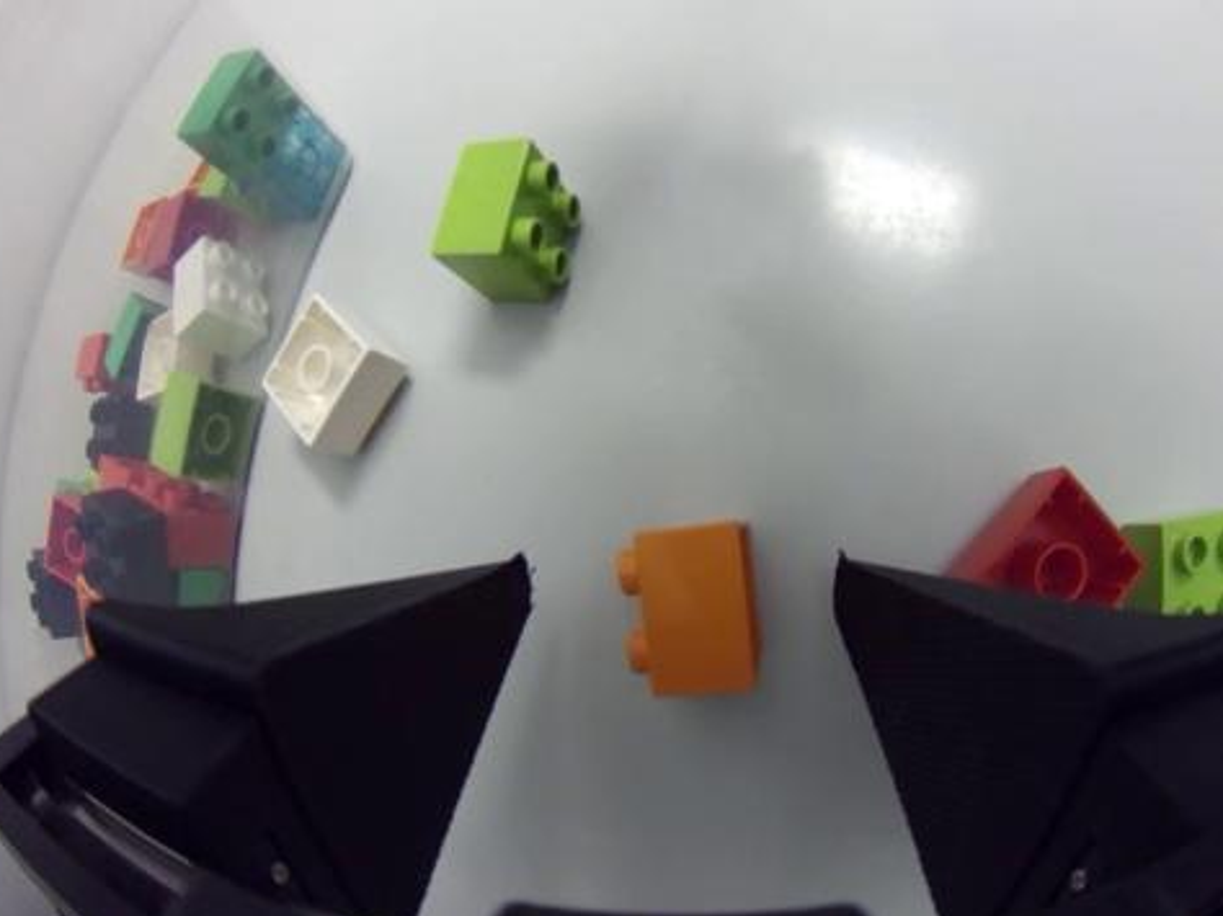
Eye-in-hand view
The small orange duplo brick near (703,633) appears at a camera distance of 10 centimetres.
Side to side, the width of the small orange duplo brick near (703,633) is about 2 centimetres.
